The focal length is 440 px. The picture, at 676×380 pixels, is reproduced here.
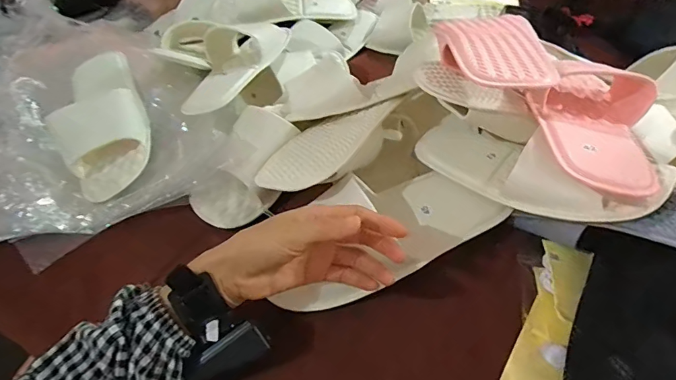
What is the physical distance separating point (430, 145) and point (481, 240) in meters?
0.12

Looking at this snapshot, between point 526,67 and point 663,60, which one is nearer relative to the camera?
point 526,67

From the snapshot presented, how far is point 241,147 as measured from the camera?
491mm

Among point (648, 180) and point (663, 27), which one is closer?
point (648, 180)

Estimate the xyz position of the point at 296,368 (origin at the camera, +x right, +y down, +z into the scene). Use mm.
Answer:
(-36, 154, 382)

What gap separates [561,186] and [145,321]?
366 millimetres

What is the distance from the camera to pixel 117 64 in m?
0.61

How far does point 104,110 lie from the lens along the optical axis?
0.54 metres

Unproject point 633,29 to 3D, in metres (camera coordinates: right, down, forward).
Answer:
(0.467, -0.252, 0.701)

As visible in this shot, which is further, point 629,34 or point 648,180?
point 629,34

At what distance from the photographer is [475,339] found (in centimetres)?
39.9

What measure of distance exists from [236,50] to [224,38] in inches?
1.41

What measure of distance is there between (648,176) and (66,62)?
717mm

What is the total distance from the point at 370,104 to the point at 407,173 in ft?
0.33

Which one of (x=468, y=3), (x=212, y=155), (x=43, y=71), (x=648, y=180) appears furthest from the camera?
(x=468, y=3)

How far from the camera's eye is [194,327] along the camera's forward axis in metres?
0.35

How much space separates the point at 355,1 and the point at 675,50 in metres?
0.51

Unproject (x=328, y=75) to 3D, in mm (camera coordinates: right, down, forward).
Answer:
(-11, -131, 505)

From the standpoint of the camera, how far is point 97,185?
522 mm

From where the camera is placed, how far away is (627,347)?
1.083 ft

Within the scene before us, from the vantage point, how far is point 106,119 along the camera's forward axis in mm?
553

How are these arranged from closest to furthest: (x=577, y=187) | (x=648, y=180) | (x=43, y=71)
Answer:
(x=648, y=180), (x=577, y=187), (x=43, y=71)

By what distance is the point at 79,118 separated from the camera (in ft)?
1.75
